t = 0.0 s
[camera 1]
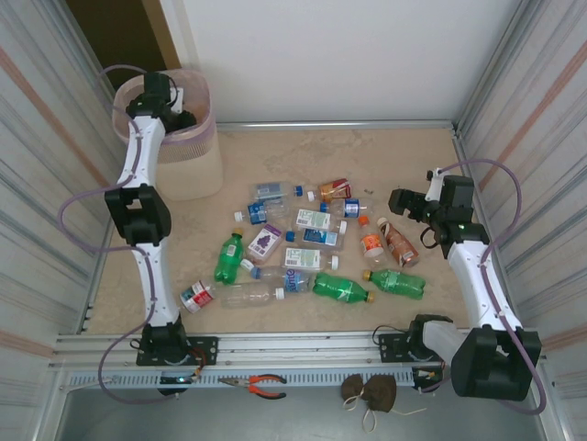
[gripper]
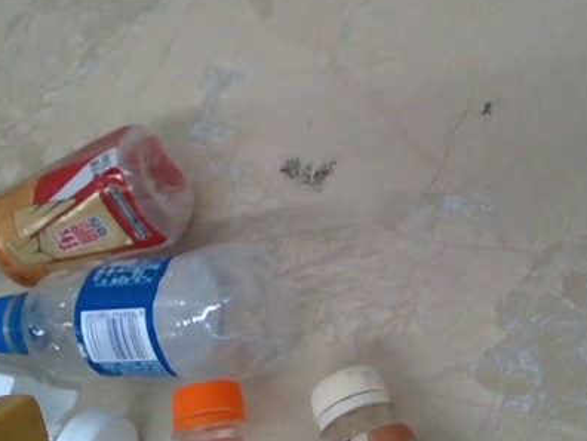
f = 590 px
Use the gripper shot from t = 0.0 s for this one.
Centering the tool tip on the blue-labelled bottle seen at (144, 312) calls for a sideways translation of 3.2 inches to the left.
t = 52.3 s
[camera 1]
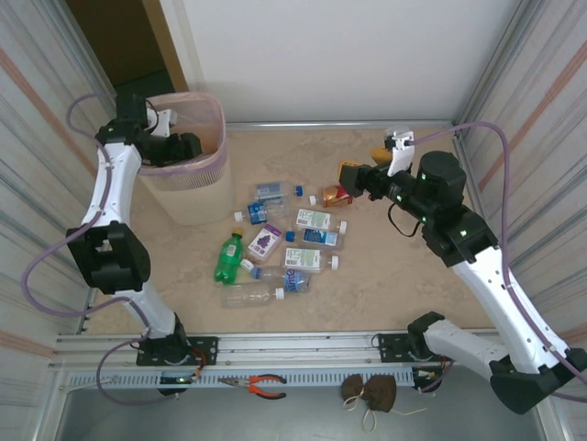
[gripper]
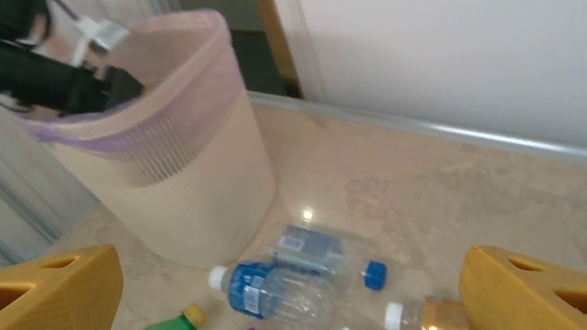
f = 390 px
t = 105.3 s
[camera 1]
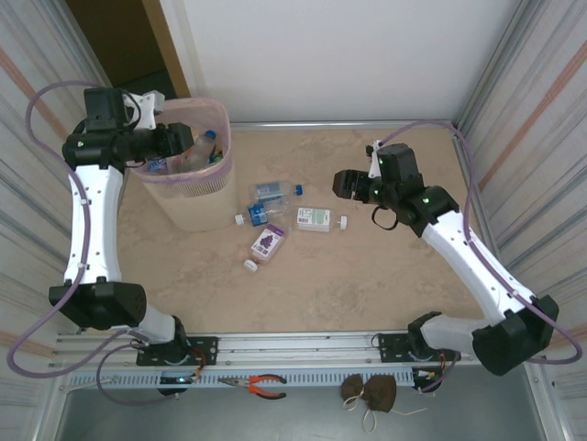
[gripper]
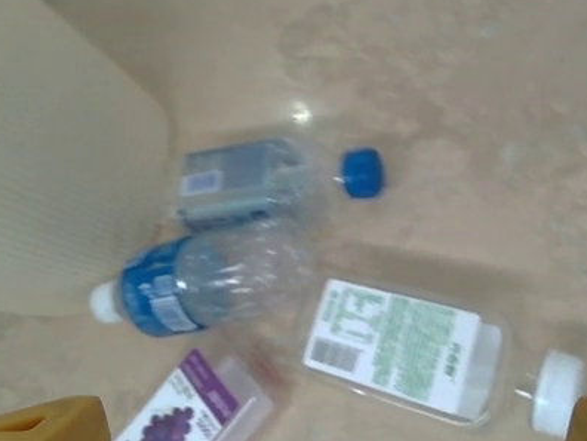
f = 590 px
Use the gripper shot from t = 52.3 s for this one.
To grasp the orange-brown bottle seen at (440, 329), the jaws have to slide right.
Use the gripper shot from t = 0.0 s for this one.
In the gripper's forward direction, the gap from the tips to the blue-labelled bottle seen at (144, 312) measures 5.2 inches.
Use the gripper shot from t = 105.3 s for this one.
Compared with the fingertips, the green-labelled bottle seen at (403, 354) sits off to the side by 1.4 inches to the right.
